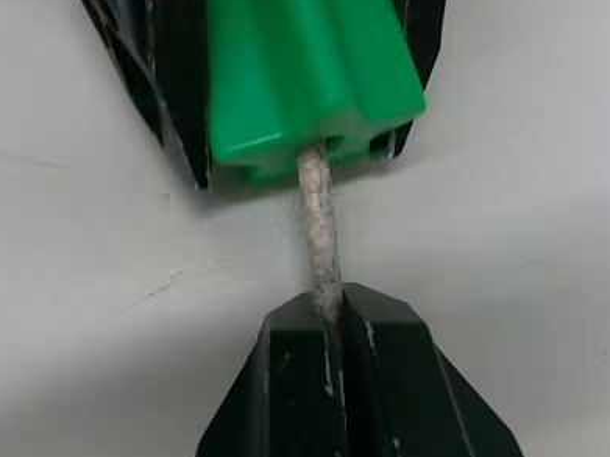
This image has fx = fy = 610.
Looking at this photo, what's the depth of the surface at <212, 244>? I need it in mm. around 103 millimetres
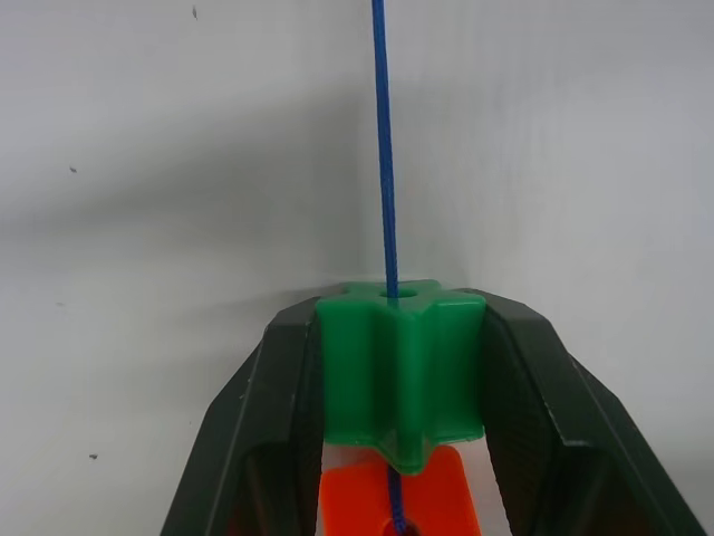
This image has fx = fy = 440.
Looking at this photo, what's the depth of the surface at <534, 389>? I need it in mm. around 61 millimetres
